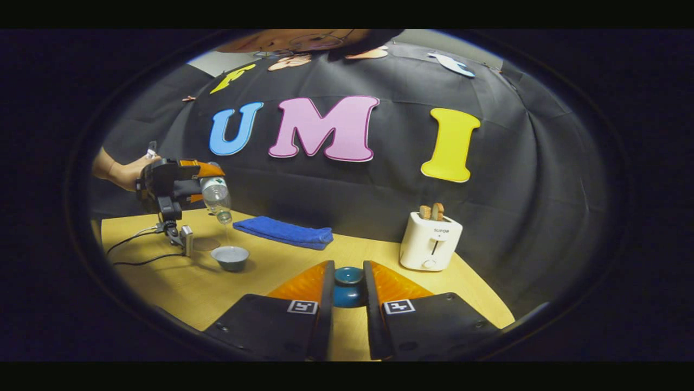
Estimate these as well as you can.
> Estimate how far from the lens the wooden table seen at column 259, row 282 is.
Roughly 0.243 m from the viewpoint.
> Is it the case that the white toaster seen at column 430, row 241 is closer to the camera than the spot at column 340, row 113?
yes
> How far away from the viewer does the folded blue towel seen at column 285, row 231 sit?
It's 0.526 m away.
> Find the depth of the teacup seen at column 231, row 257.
Estimated at 0.278 m.
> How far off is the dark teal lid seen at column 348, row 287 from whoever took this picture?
The dark teal lid seen at column 348, row 287 sits about 0.112 m away.
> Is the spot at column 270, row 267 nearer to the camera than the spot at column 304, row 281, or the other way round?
Closer: the spot at column 304, row 281
